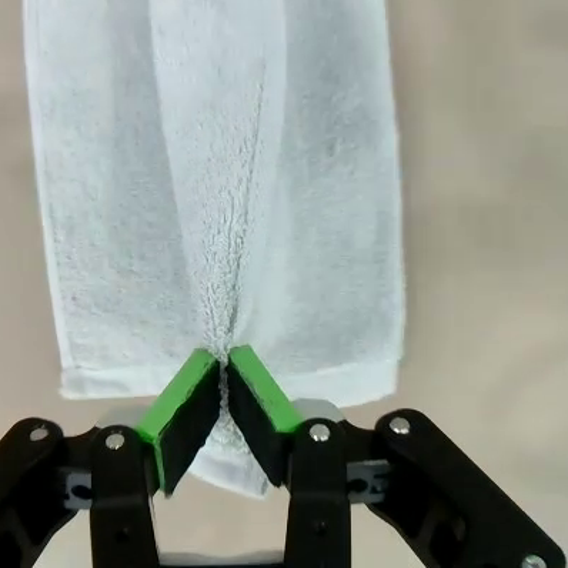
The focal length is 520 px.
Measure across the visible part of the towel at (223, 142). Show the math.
Real size ≈ 17.9 cm
Edge pixels: (34, 149), (395, 136)
Apparent size = √((395 − 34)² + (149 − 136)²) = 361 px
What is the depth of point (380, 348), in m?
0.258
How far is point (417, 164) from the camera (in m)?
0.243
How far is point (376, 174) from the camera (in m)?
0.243
